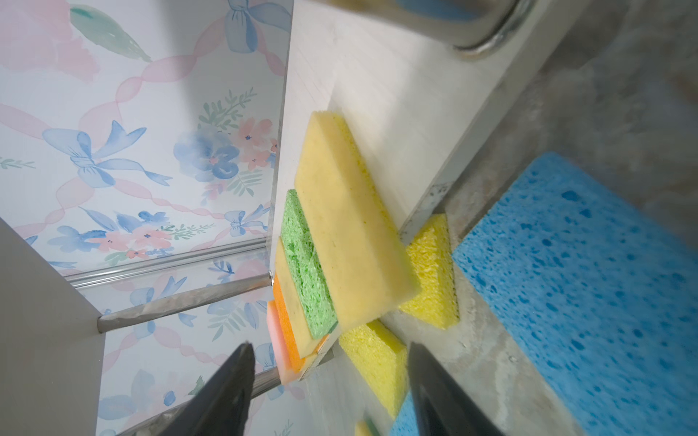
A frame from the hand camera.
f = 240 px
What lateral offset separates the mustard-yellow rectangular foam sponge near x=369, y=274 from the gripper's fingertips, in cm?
Right by 1.8cm.
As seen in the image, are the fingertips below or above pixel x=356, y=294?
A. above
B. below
B
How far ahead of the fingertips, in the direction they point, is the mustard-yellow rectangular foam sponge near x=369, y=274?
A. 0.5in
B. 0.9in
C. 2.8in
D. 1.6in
D
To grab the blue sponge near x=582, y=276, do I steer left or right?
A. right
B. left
A
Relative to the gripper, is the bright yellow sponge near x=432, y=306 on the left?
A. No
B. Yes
A
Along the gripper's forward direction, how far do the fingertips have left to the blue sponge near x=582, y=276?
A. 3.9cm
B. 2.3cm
B
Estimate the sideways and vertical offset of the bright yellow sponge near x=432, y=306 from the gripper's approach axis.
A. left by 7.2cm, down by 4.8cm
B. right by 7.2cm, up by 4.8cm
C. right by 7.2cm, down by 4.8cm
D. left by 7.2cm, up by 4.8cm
C
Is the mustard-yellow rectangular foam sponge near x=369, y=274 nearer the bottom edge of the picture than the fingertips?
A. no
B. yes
A
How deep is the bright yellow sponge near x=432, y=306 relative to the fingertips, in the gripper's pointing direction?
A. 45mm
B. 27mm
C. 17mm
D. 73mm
D
